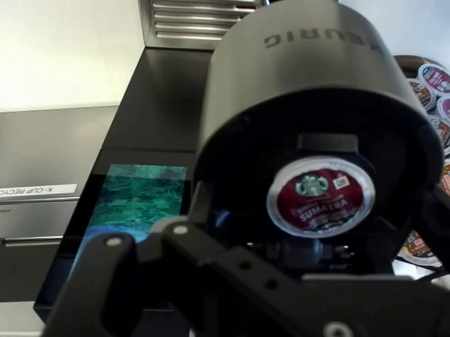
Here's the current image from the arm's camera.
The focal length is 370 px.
Width across the coffee pod near (x=321, y=197), please. In centimetres, please. A rough figure will do. Answer: 5 cm
Does the silver K-cup recycle box near (x=16, y=162) or the coffee pod near (x=321, y=197) sit farther from the camera? Answer: the silver K-cup recycle box
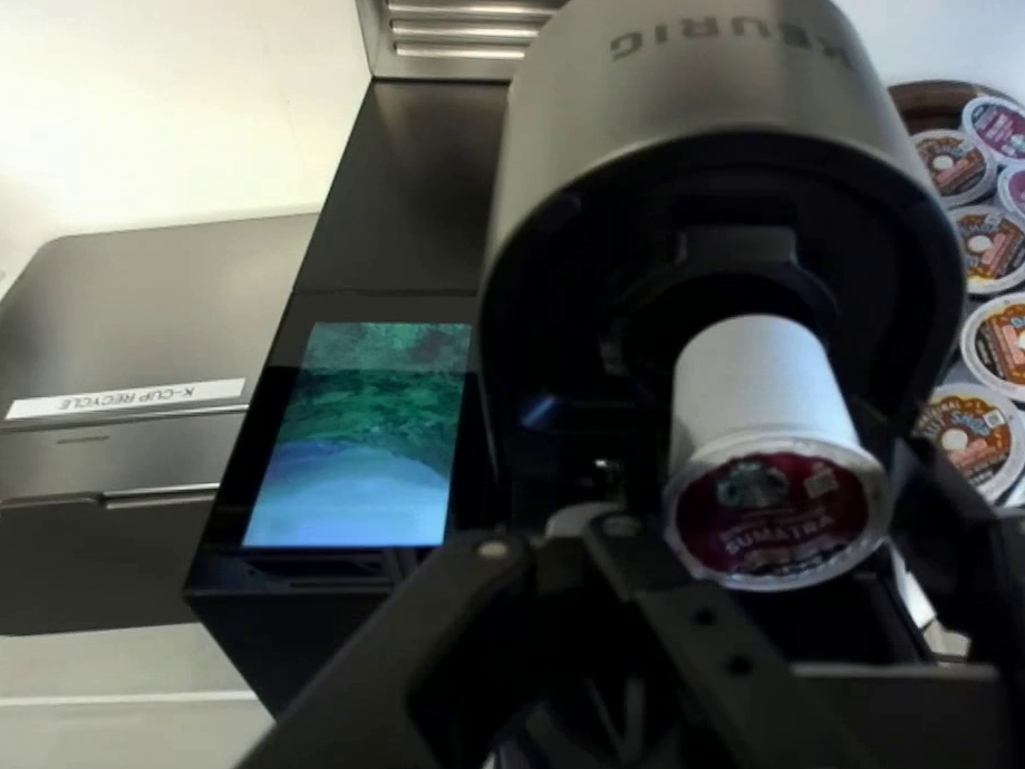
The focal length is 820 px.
Width across the white coffee pod near (x=760, y=381), please. In centimetres, please. A rough figure will do. Answer: 4 cm
